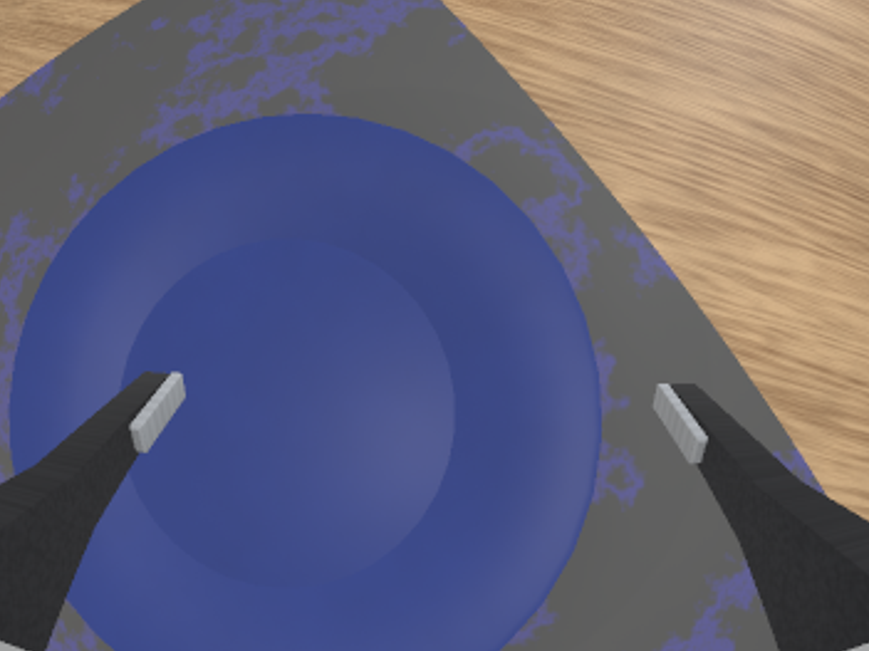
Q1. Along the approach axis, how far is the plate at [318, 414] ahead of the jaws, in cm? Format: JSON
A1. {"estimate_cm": 10.4}

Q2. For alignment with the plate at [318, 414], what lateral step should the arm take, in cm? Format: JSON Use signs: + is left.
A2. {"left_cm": 4.1}

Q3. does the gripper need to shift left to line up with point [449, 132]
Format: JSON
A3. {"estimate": false}

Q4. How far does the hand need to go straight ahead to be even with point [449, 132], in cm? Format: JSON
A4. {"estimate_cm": 17.9}

